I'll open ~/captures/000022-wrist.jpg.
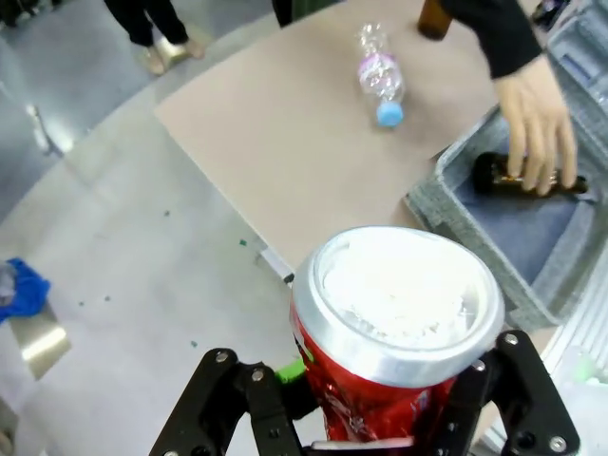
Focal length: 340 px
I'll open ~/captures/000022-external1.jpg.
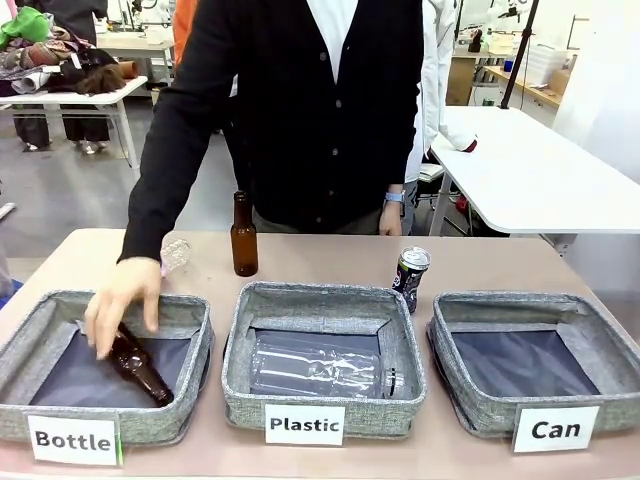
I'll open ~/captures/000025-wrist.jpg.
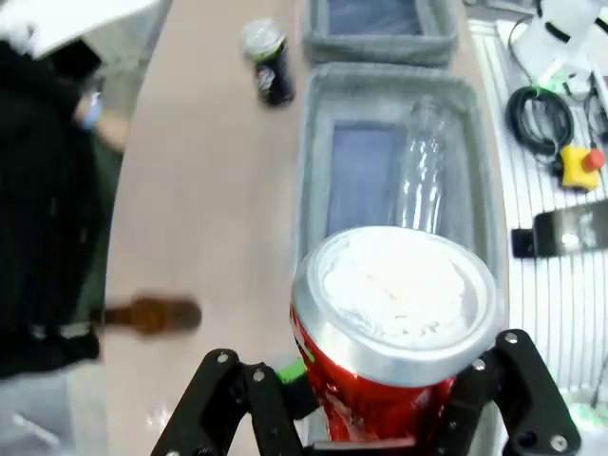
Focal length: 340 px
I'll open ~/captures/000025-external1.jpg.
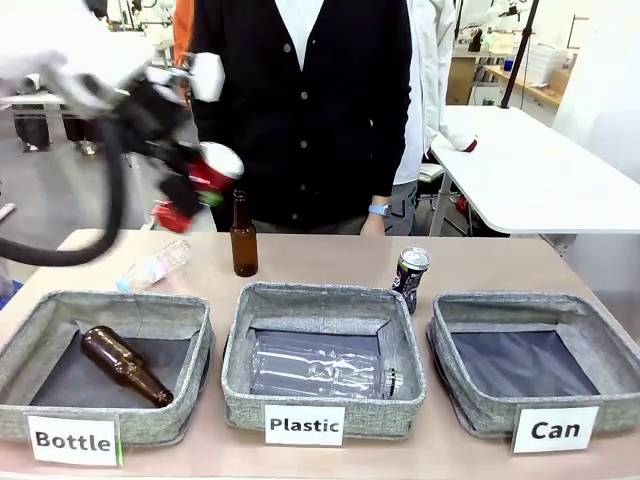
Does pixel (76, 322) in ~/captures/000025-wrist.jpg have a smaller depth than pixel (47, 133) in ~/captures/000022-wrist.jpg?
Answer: yes
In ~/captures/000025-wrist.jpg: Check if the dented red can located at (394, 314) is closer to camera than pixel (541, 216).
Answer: yes
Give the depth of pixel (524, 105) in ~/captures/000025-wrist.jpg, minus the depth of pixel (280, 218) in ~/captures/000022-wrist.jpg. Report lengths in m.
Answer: 0.180 meters
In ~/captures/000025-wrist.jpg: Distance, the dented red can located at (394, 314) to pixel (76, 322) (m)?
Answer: 0.630 meters
